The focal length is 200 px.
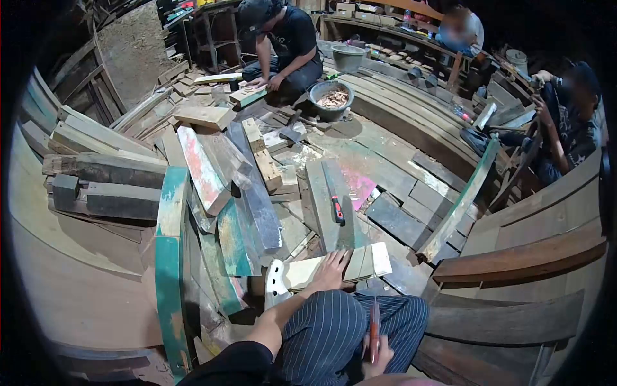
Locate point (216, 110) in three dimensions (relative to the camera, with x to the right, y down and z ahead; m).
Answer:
(-0.430, -0.359, 0.755)

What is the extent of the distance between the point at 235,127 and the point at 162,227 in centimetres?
64.5

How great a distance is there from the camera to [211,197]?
58.5 centimetres

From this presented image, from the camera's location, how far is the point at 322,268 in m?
0.55

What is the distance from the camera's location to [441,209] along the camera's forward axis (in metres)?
0.81

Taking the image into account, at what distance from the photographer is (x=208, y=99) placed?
4.338ft

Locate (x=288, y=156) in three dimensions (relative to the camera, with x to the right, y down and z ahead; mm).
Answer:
(-127, -179, 992)

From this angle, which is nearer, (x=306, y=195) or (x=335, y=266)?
(x=335, y=266)

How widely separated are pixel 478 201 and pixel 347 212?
818mm

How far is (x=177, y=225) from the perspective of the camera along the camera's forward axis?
0.57 m

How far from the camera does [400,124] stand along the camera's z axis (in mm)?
1066

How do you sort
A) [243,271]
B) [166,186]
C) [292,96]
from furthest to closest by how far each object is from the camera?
1. [292,96]
2. [166,186]
3. [243,271]

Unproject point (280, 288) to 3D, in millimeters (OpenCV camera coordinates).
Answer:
(-95, 284, 526)

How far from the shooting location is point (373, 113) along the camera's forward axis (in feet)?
3.64

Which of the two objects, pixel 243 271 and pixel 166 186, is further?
pixel 166 186

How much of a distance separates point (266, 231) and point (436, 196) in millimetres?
811

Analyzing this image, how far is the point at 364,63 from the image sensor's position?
64.57 inches

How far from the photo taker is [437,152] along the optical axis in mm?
1008

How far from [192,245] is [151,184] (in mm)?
344

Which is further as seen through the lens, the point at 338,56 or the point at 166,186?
the point at 338,56

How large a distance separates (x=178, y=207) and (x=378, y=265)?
70.9 centimetres

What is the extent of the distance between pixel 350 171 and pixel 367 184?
110 millimetres

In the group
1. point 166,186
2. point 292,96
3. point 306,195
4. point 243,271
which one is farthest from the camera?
point 292,96
